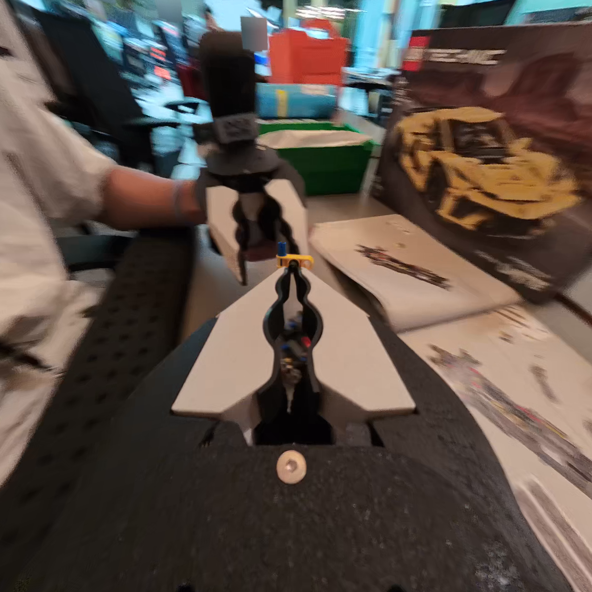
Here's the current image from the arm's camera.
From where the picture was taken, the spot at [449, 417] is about six centimetres away.
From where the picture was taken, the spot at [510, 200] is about thirty-three centimetres away.
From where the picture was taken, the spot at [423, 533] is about four centimetres away.
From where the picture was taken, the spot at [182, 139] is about one hundred forty-five centimetres away.
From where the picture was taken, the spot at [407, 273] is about thirty-six centimetres away.
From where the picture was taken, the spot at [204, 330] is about nine centimetres away.
